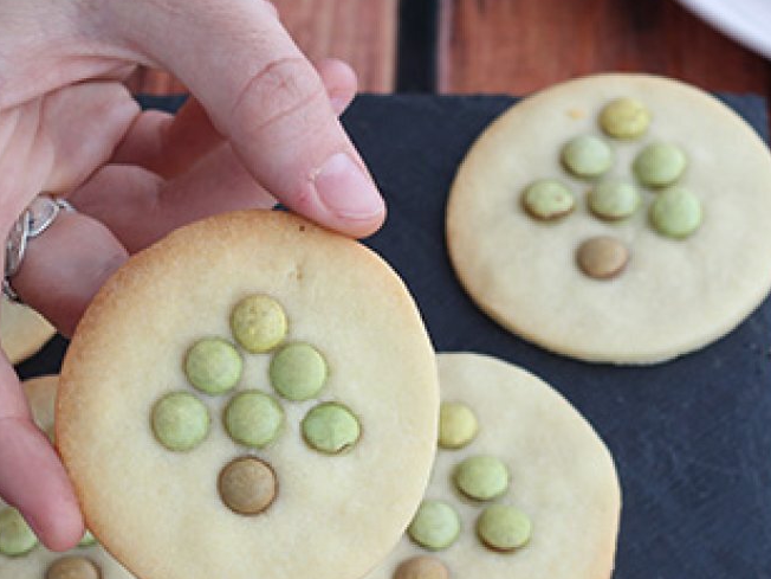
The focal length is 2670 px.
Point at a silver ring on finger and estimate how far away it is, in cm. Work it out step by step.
Pixel: (28, 233)
Opposite edges: (0, 291), (51, 197)
Apparent size = sqrt((51 - 0)^2 + (291 - 197)^2) = 107 px
Real size ≈ 2.2 cm
Depth = focal length * real size / apparent size = 2670 * 2.2 / 107 = 54.9 cm
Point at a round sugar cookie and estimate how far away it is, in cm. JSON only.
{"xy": [248, 411], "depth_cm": 50.7}
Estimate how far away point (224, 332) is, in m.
0.511
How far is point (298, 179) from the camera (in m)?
0.492
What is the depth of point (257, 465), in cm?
50.8
